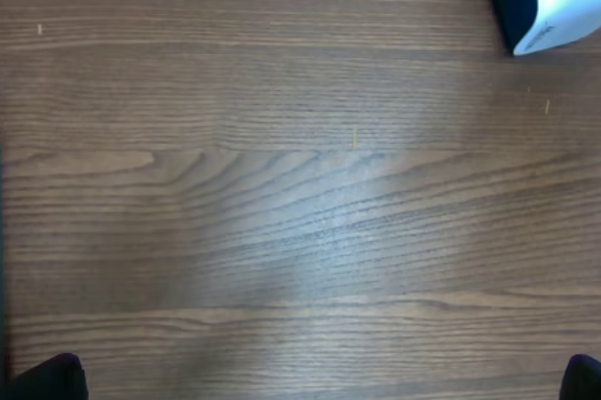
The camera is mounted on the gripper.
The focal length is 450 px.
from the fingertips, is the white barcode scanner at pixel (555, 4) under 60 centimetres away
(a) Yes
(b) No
(a) Yes
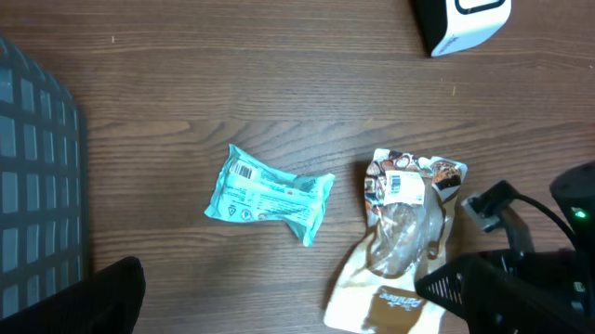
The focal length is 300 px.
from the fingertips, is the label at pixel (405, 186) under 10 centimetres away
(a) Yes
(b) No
(b) No
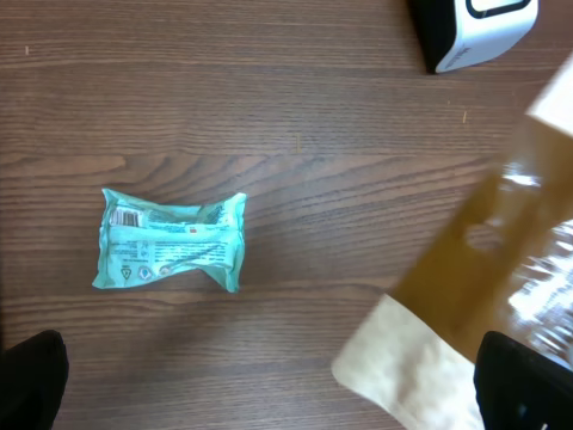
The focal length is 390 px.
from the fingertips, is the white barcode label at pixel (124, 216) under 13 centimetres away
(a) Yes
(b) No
(b) No
